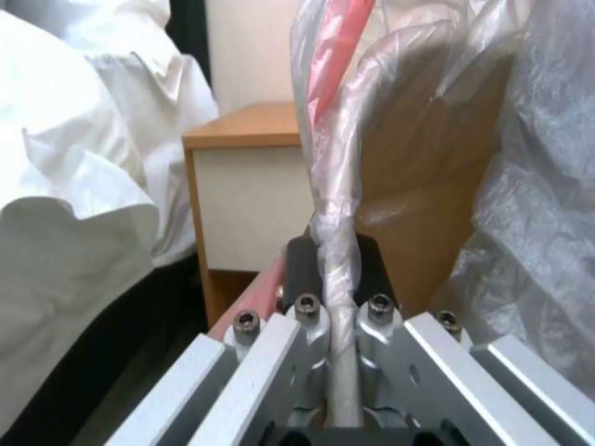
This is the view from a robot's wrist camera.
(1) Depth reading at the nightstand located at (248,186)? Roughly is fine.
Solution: 43 centimeters
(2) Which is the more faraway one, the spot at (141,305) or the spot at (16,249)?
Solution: the spot at (141,305)
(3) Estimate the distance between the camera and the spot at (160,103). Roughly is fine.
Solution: 52 centimeters
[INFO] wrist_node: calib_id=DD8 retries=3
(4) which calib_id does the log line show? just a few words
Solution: calib_id is DD8
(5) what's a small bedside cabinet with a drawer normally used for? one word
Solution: Storage
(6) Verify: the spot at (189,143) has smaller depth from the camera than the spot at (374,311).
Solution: no
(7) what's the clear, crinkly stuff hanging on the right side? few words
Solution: Clear plastic sheeting
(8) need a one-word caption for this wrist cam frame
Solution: Gripper
